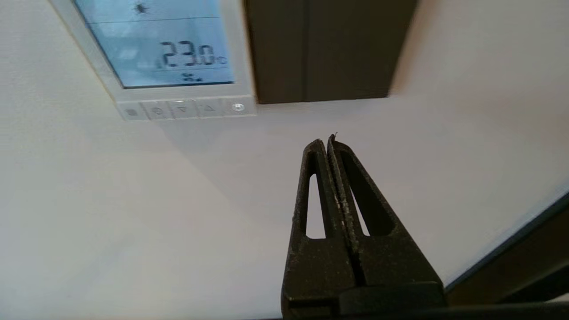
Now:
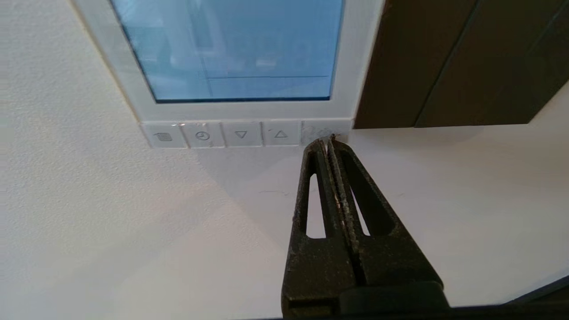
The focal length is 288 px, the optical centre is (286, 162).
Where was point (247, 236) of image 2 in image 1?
[214, 200]
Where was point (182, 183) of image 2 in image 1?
[153, 152]
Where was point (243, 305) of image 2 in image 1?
[226, 273]
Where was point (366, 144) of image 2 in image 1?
[282, 115]
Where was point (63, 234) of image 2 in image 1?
[67, 200]
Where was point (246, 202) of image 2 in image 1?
[205, 168]
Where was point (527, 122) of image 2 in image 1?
[386, 96]
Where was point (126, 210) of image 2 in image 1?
[114, 177]
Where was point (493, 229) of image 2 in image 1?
[416, 191]
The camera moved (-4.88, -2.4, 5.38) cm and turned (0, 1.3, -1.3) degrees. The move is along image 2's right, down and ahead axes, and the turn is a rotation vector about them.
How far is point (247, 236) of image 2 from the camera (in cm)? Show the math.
Match in image 1: (214, 200)
Lens distortion: small
Corrected for the turn = (214, 200) rotated by (0, -1.3, 1.3) degrees = (206, 199)
Disparity in x = 206 − 247 = -41 px
Pixels from centre = 206 − 286 = -80 px
Depth = (focal length × move right − pixels from centre × move ahead) ÷ disparity = (288 × (-4.88) − (-80) × 5.38) ÷ (-41) = (-1405.44 − (-430.4)) ÷ (-41) = -975.04 ÷ (-41) = 23.8 cm
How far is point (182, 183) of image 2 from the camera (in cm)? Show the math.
Match in image 1: (153, 152)
Lens distortion: small
Corrected for the turn = (153, 152) rotated by (0, -1.3, 1.3) degrees = (145, 149)
Disparity in x = 145 − 182 = -37 px
Pixels from centre = 145 − 286 = -141 px
Depth = (focal length × move right − pixels from centre × move ahead) ÷ disparity = (288 × (-4.88) − (-141) × 5.38) ÷ (-37) = (-1405.44 − (-758.58)) ÷ (-37) = -646.86 ÷ (-37) = 17.5 cm
